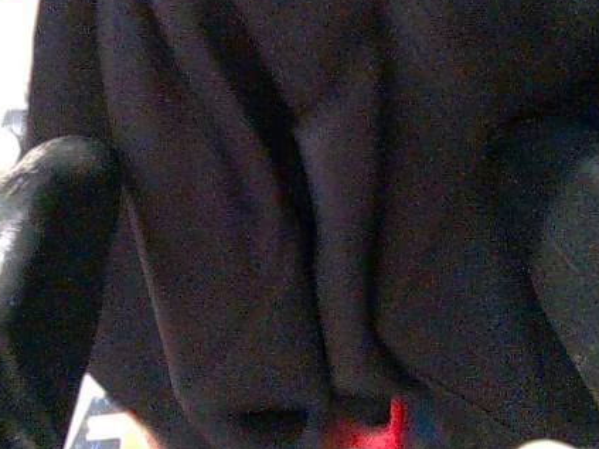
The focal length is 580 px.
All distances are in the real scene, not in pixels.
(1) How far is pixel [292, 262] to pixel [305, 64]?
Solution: 39 mm
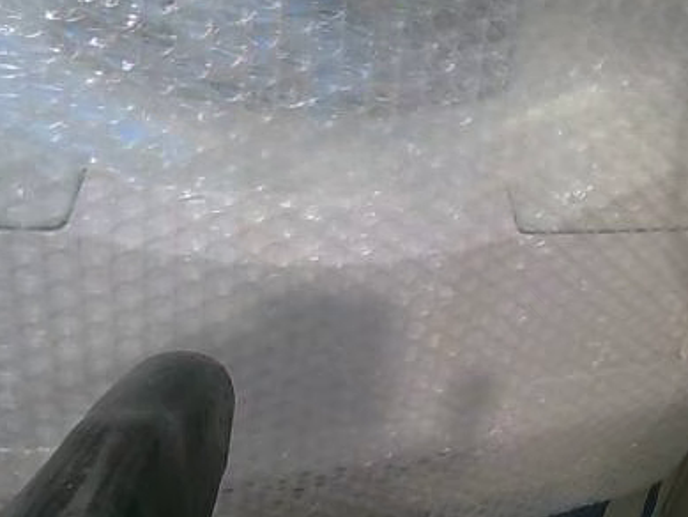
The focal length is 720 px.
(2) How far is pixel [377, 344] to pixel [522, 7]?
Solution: 116 mm
